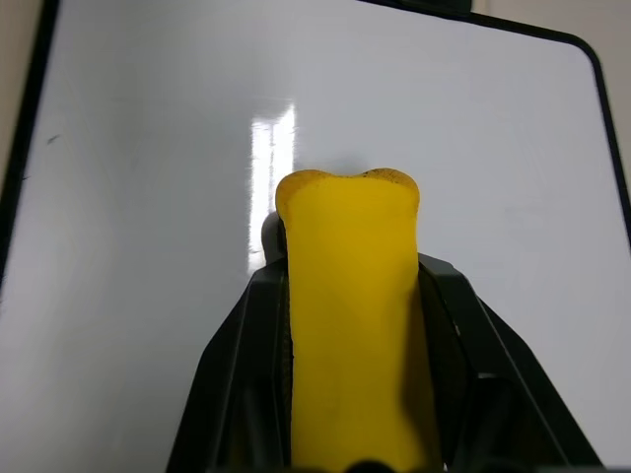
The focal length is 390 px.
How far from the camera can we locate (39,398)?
9.0cm

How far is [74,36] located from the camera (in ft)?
0.36

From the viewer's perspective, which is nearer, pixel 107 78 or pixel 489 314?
pixel 489 314

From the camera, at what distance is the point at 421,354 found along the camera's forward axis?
0.08 meters

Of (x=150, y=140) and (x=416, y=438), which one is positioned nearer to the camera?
(x=416, y=438)

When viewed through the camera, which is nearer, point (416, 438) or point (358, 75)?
point (416, 438)

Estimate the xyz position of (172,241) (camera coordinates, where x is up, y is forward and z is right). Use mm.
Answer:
(-2, 105, -38)

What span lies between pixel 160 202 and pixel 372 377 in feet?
0.23

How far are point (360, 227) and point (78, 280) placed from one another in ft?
0.23

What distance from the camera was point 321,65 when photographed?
12.8 cm

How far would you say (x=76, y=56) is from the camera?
0.354 ft

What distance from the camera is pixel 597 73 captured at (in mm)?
150

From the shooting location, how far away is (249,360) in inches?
2.49

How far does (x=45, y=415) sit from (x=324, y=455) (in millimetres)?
67

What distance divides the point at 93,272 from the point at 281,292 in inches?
2.07

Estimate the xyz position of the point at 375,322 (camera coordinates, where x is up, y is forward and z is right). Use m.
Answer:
(-0.018, 0.080, 0.013)

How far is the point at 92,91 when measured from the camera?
10.7cm

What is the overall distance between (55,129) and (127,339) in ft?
0.19

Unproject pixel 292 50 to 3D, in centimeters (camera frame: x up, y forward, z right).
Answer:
(6.1, 12.6, -0.6)

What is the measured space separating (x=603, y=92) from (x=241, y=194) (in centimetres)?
14.5

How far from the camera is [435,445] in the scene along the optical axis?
0.242 feet
